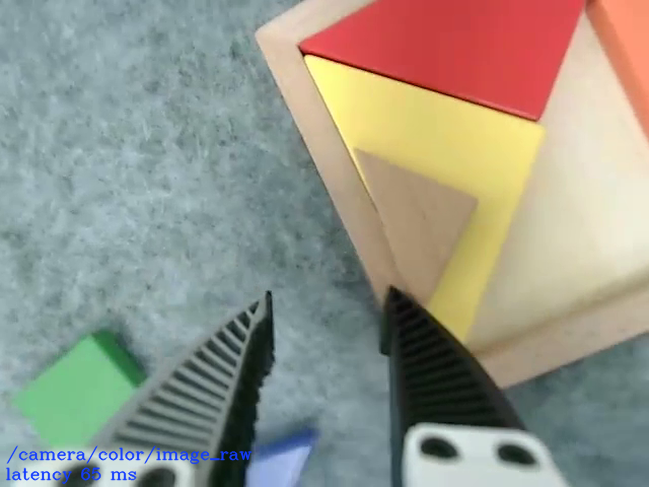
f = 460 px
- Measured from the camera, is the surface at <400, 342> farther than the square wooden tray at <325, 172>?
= No
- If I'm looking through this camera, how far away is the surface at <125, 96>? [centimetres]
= 15
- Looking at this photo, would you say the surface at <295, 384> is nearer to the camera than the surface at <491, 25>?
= No
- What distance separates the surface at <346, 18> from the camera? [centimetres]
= 13
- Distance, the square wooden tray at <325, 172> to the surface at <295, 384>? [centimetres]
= 7
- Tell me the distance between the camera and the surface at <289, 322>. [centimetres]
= 15
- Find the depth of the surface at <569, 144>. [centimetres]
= 13
